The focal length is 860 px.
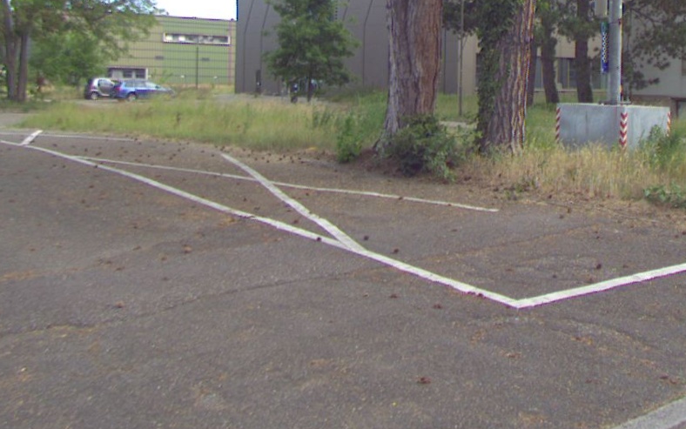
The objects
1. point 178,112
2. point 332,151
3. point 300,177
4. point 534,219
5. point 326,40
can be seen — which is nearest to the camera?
point 534,219

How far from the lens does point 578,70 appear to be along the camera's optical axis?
111ft

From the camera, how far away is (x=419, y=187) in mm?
10444

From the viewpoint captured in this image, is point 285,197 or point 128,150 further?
point 128,150

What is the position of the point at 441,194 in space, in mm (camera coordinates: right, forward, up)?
(1158, 10030, 225)

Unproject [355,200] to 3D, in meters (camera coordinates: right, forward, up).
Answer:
(0.15, 9.50, 0.15)

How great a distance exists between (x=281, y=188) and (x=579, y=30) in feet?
83.1

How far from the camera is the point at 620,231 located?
8019 millimetres

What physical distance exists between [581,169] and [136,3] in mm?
30840

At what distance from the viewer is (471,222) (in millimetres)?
8351

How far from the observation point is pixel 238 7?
71479 mm

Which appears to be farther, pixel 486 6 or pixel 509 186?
pixel 486 6

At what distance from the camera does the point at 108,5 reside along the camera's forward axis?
3712cm

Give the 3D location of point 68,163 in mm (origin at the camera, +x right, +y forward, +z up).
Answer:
(-3679, 11908, 681)

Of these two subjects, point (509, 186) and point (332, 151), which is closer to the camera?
point (509, 186)

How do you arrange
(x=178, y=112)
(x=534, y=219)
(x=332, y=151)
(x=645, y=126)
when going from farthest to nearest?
(x=178, y=112)
(x=645, y=126)
(x=332, y=151)
(x=534, y=219)

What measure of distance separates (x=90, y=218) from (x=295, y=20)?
33.0 m

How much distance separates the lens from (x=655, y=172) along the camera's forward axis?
11.2m

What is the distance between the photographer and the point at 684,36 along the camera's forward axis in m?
32.7

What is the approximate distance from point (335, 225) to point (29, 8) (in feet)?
113

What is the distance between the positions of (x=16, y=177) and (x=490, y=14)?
6.67 metres

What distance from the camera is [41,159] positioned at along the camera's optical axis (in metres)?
12.3

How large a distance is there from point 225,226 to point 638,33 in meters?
30.5
